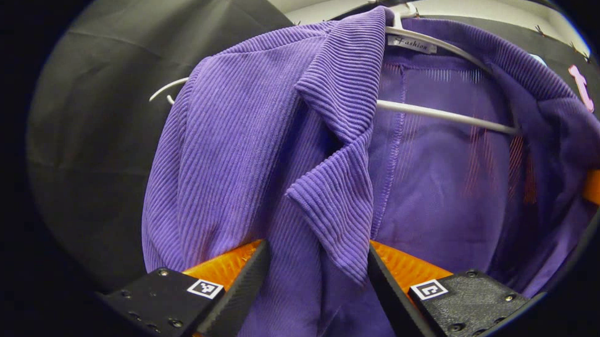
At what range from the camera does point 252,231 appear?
4.76 inches

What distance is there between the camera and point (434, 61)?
0.430 feet

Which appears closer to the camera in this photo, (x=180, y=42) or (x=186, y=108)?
(x=186, y=108)

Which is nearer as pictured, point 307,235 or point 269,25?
point 307,235

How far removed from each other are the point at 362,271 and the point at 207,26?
2.748ft

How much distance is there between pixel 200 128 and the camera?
0.122 meters

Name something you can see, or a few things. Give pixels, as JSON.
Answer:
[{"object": "purple ribbed jacket", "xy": [258, 129]}]

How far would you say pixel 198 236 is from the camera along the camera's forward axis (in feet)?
0.369

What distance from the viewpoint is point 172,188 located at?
137mm

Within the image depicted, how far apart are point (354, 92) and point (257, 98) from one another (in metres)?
0.069

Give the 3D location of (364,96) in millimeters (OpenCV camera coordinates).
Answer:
(39, -50, 110)

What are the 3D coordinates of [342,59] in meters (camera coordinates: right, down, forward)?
(0.027, -0.084, 0.113)

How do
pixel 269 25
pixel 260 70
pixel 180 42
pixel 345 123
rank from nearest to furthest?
pixel 345 123 < pixel 260 70 < pixel 180 42 < pixel 269 25

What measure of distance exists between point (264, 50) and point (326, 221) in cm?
16.0

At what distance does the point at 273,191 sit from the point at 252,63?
0.118 meters

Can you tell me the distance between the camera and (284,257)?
4.88 inches

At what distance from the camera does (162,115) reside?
438 millimetres

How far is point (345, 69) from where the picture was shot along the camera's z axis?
4.40 inches
